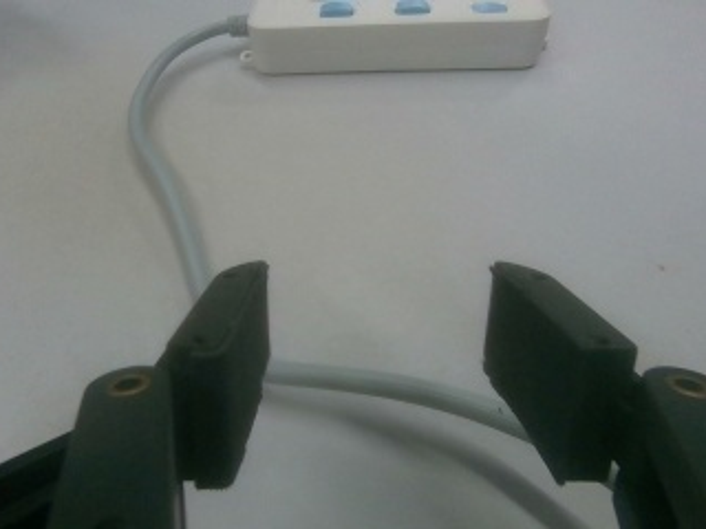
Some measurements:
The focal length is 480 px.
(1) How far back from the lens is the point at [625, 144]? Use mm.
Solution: 231
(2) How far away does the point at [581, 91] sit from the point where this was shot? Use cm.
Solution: 26.2
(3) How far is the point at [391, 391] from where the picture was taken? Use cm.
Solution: 15.0
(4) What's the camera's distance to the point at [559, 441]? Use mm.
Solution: 75
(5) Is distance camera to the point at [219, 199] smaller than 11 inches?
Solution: Yes
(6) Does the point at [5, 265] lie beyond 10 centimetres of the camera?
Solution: Yes
